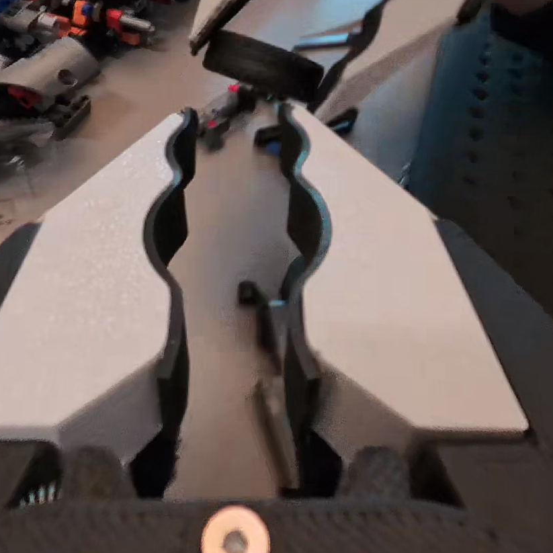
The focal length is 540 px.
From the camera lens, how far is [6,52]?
0.246 metres

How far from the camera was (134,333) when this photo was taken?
0.076 metres

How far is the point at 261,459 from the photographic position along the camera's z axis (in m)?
0.209

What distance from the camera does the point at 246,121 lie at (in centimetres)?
30.2

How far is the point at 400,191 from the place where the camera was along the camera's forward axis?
0.334 feet

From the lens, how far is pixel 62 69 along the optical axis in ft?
0.746

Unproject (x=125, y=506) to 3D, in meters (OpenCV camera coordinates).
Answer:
(-0.015, 0.021, 0.057)

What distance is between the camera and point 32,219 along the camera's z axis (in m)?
0.236

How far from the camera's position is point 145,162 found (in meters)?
0.106

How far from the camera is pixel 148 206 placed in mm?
95
